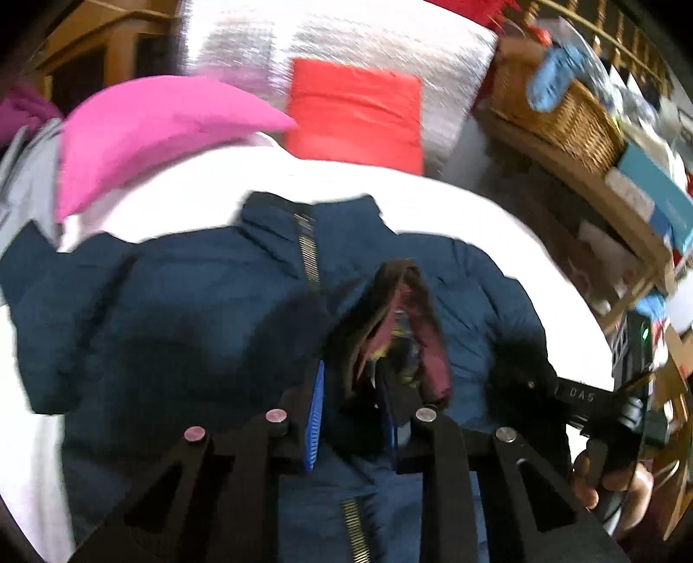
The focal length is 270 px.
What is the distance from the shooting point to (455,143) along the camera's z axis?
2.700ft

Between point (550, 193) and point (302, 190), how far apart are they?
3.083 ft

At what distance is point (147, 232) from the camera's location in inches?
10.86

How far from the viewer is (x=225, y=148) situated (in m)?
0.357

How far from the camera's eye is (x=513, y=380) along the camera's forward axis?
0.203 m

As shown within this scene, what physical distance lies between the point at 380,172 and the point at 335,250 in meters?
0.370

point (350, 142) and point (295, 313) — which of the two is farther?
point (350, 142)

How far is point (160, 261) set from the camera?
0.714 ft

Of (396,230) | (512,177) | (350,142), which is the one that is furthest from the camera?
(512,177)

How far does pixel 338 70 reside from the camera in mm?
559

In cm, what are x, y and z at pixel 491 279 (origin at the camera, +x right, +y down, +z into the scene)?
(17.1, -2.0, 28.0)

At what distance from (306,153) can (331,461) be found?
60.0 centimetres

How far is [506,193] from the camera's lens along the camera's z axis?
0.937m

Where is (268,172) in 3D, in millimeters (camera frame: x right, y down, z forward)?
(-130, -207, 397)

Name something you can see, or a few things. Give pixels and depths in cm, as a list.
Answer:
- dark navy puffer jacket [173, 303]: 19.9 cm

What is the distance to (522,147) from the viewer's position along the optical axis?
1.937 ft

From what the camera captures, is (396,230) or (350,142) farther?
(350,142)

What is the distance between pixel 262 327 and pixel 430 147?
3.034 ft
